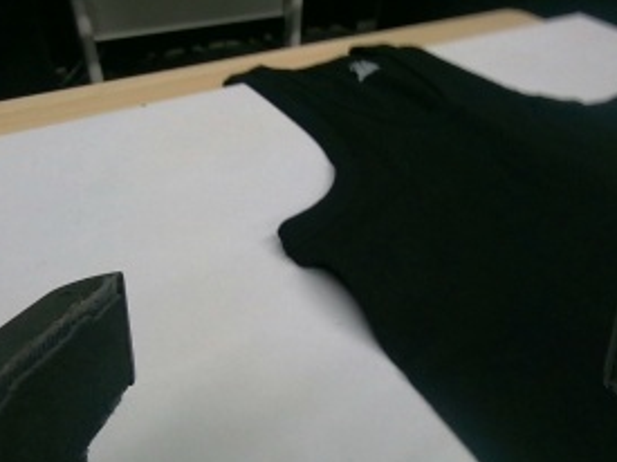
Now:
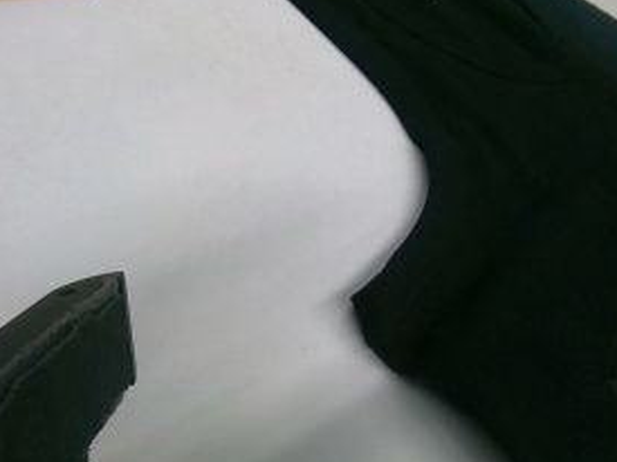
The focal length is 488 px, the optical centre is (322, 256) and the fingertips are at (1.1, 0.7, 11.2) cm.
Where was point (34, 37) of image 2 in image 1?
[111, 129]
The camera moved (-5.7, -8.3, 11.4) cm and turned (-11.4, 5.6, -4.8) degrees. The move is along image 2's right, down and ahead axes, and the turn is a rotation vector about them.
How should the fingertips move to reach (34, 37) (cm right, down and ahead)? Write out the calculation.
Same point in image 1: (111, 129)
Lens distortion: small
With the camera's turn undone = (111, 129) rotated by (11.4, -5.6, 4.8) degrees = (48, -14)
Parallax in y = -14 - 37 = -51 px
Pixels from centre = -14 - 256 = -270 px
Depth = (focal length · move down - pixels from centre · move ahead) / parallax = (488 · (-8.3) - (-270) · 11.4) / (-51) = (-4050.4 - (-3078)) / (-51) = -972.4 / (-51) = 19.1 cm
Right of the camera ≈ -11.5 cm
Down from the camera ≈ -8.7 cm
From the fingertips = (right, down, depth) - fingertips = (-11.5, -8.7, 19.1) - (1.1, 0.7, 11.2) = (-12.6, -9.4, 7.9) cm
Between the fingers? no
